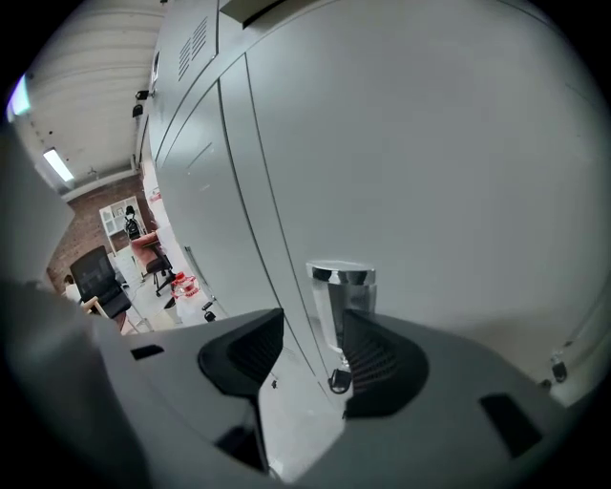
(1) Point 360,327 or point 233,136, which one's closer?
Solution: point 360,327
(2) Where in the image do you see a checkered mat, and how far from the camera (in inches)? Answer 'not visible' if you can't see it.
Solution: not visible
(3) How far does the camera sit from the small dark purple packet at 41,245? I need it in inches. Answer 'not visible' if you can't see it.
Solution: not visible
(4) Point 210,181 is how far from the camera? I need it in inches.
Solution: 4.2
